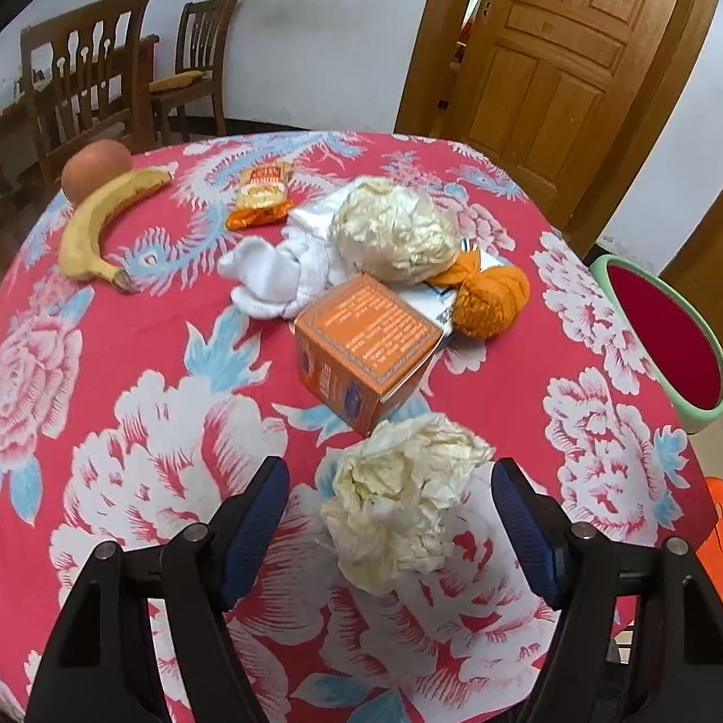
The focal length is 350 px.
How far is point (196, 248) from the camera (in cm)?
20.7
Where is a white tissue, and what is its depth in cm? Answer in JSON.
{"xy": [395, 482], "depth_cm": 11.3}
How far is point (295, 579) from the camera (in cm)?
12.1
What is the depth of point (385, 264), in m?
0.156
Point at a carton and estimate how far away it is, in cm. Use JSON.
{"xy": [367, 348], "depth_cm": 13.3}
